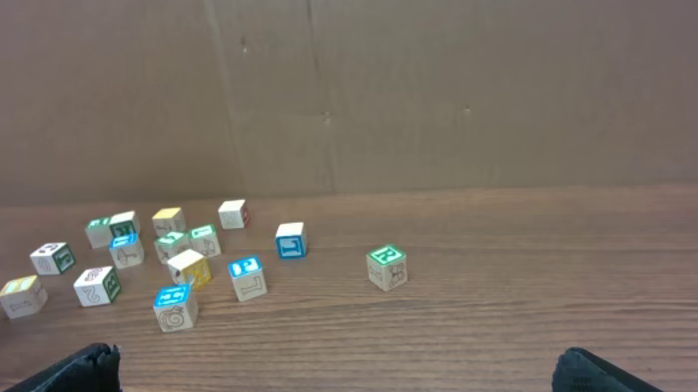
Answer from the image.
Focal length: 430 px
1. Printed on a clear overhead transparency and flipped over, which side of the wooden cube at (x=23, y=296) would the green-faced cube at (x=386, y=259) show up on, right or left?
Left.
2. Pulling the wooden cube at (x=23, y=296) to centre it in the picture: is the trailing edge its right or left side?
Left.
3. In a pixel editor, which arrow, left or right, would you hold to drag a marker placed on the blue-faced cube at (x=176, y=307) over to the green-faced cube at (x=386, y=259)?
Right.
